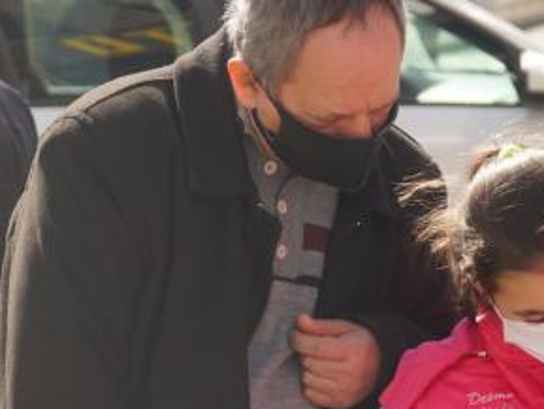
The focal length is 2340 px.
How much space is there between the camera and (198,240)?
2.96 metres

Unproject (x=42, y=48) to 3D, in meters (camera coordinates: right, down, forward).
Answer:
(-0.75, -0.51, 7.74)

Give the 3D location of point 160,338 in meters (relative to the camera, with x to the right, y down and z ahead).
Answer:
(-0.14, 0.17, 2.95)

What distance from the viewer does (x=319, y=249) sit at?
3075mm

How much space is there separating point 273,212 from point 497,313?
0.32 m

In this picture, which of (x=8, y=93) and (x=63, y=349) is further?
(x=8, y=93)

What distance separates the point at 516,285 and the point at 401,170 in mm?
373

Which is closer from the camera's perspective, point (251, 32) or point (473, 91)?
point (251, 32)

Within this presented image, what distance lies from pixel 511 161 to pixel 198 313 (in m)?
0.44

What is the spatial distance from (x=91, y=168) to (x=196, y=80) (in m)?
0.19

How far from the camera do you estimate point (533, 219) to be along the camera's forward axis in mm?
2876

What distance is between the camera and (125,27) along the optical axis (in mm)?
7933

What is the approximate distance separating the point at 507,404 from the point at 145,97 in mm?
612

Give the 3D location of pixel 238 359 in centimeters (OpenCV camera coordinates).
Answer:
(-4, 19, 294)

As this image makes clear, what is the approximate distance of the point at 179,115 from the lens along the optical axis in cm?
303

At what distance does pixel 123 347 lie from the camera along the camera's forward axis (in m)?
2.96

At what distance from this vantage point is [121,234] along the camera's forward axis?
294 cm

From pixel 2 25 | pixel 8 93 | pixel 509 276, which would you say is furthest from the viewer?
pixel 2 25

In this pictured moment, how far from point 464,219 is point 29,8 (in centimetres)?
488

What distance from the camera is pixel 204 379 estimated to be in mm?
2929

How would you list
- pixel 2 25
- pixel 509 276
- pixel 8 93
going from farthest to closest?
pixel 2 25 → pixel 8 93 → pixel 509 276

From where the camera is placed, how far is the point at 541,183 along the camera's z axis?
9.51ft

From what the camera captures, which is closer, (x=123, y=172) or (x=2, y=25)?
(x=123, y=172)
